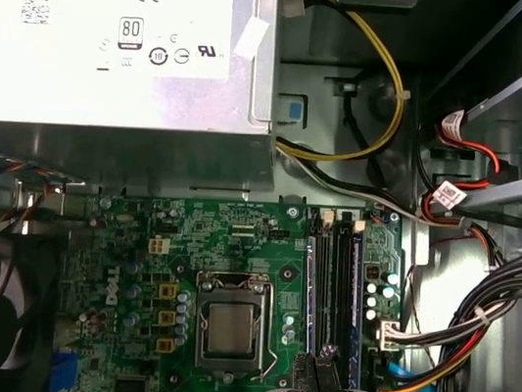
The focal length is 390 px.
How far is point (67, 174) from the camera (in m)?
0.24
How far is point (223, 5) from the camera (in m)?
0.14
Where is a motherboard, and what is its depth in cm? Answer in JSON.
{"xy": [192, 298], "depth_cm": 26.9}
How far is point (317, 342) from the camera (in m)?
0.27
